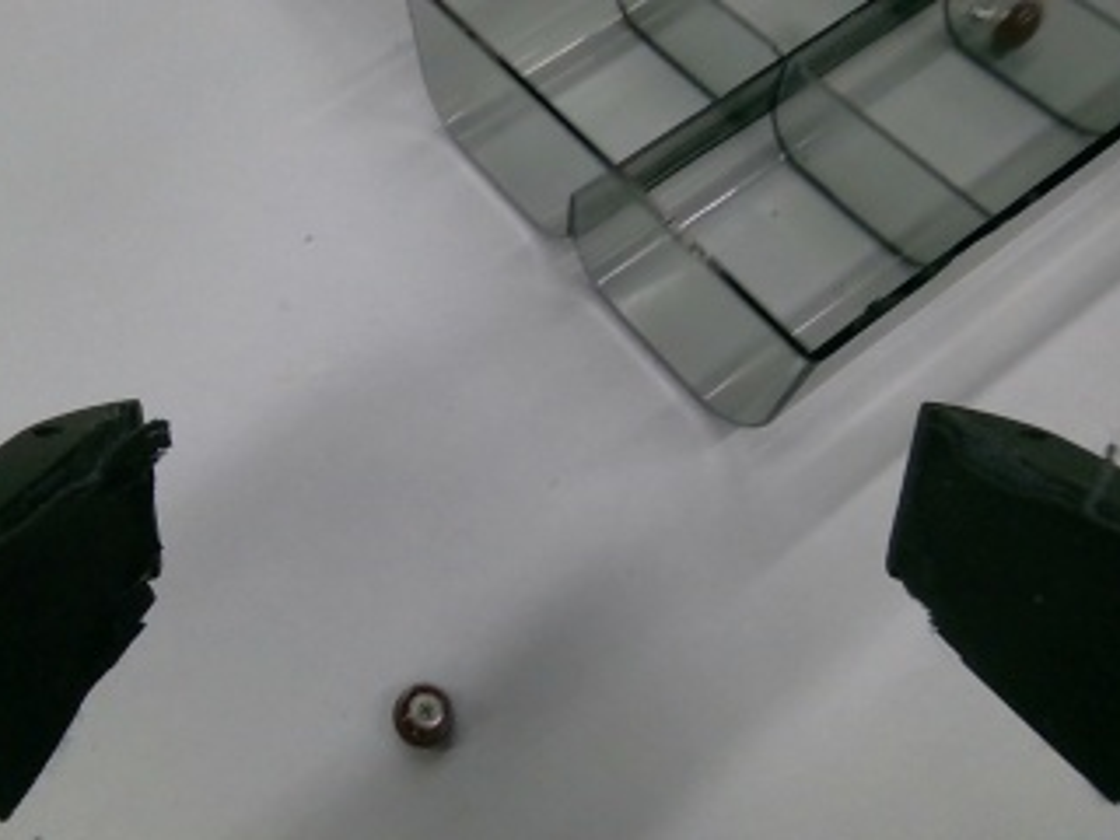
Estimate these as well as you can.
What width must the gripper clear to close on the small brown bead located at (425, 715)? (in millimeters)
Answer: 11 millimeters
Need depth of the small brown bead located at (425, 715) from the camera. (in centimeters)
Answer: Roughly 14.6 centimeters from the viewpoint.
